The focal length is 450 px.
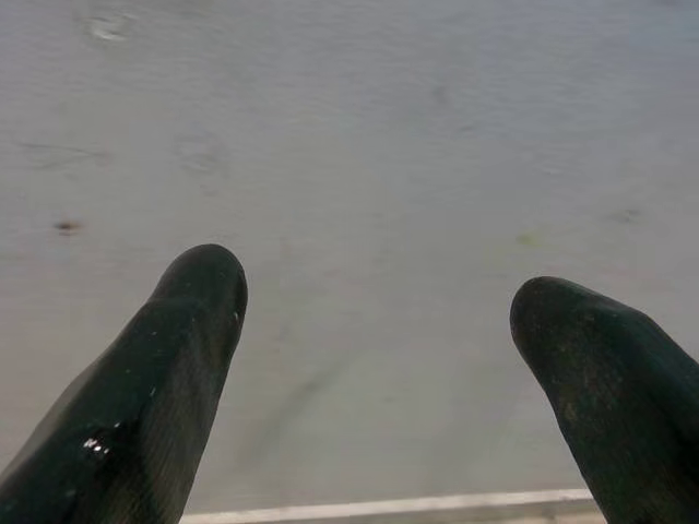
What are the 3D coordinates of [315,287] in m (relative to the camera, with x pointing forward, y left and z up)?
(0.356, 0.032, -0.021)

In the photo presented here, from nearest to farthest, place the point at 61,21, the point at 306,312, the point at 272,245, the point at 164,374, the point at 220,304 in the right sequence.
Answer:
1. the point at 164,374
2. the point at 220,304
3. the point at 61,21
4. the point at 272,245
5. the point at 306,312

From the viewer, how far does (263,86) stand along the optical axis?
9.75 inches

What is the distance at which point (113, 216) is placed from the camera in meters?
0.294

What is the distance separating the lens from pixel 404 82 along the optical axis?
25.3 centimetres

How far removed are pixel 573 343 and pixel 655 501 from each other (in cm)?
2.6

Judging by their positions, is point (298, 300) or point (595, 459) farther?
point (298, 300)

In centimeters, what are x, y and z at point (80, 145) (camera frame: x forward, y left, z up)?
(25.9, 16.3, 6.9)

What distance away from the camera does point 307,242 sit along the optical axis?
324 millimetres

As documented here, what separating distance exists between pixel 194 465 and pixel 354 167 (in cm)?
23.3

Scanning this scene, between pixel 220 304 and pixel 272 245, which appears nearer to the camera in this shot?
pixel 220 304

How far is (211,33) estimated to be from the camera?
8.96 inches

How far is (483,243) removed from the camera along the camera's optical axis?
341 millimetres

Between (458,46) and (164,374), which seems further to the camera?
(458,46)

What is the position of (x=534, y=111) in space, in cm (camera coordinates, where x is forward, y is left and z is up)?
(27.2, -11.2, 9.3)

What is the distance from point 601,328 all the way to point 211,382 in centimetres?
6.8

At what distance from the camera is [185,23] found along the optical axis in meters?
0.223

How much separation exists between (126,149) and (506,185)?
247mm

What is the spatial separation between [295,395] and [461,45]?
14.07 inches

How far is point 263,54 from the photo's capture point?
23.7 centimetres

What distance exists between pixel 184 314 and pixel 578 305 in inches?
2.77

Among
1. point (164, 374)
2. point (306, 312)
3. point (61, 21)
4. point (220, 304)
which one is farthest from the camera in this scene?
point (306, 312)

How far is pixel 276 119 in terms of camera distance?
0.856 feet
